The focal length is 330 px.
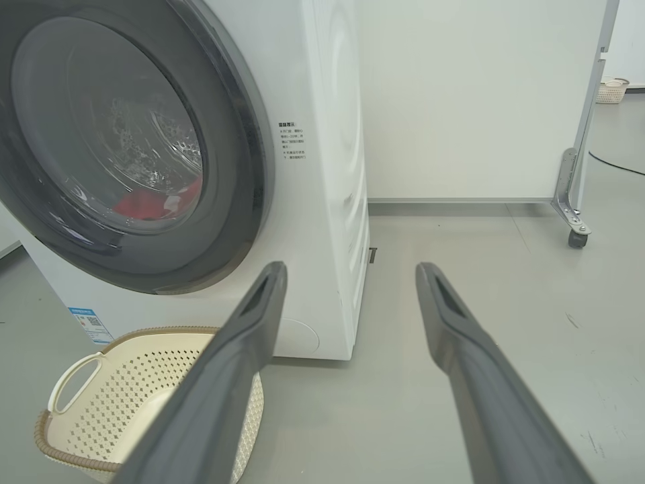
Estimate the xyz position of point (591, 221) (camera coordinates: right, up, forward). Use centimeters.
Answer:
(84.6, 6.7, 98.6)

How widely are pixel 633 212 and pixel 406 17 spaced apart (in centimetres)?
93.3

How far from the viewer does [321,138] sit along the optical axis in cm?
41.4

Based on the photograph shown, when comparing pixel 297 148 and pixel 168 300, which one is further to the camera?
pixel 168 300

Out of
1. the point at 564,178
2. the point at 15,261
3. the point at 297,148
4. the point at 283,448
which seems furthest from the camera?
the point at 15,261

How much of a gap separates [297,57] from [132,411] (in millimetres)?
636

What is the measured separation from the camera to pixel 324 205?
1.476ft

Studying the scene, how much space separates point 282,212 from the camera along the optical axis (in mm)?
468

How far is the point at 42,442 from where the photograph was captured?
15.80 inches

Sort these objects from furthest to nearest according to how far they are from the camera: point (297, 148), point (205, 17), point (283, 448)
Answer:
1. point (283, 448)
2. point (297, 148)
3. point (205, 17)

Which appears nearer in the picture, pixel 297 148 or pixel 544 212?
pixel 297 148

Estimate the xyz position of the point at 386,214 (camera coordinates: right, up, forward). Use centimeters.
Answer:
(23.1, 10.2, 119.4)

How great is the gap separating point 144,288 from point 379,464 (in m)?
0.46

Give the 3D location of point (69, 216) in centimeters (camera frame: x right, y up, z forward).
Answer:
(-39.7, 3.9, 52.7)

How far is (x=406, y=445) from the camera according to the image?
49.0 centimetres

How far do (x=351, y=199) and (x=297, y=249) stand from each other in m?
0.17

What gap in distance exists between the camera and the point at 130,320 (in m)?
0.66

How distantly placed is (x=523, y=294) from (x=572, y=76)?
0.56m

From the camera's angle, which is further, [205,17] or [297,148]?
[297,148]

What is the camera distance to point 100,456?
1.623ft

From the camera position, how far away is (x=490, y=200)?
1019mm

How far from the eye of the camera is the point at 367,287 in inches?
33.24

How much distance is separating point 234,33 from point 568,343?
76.2cm
